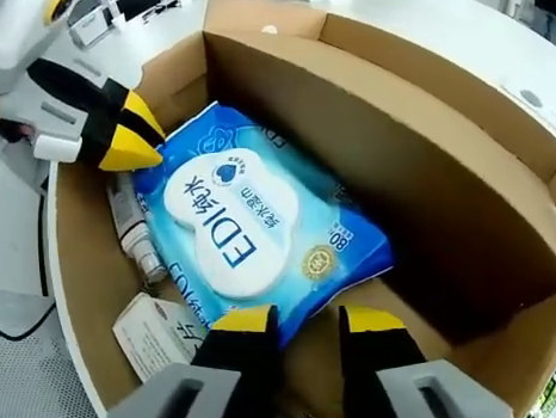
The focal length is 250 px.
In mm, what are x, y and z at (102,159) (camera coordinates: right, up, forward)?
(-109, 28, 125)

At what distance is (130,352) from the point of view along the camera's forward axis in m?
0.084

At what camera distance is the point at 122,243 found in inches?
6.09

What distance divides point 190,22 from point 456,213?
0.694 m

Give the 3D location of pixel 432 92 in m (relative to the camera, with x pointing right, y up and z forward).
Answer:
(0.139, 0.106, 0.180)

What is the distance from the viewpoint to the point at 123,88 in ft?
0.477

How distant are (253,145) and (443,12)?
21.92 inches

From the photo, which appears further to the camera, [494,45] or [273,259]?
[494,45]

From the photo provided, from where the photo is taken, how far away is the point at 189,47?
0.172m

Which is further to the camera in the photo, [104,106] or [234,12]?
[234,12]

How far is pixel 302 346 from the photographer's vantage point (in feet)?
0.416

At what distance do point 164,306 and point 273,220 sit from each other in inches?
2.89

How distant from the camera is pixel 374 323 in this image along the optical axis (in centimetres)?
8.7

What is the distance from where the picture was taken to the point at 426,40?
26.6 cm

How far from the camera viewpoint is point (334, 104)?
0.350 feet

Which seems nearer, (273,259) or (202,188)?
(273,259)

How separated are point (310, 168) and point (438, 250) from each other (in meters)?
0.086

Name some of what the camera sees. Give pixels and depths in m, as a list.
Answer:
- wipes pack (259, 222): 0.138 m
- slim white tube (137, 237): 0.154 m
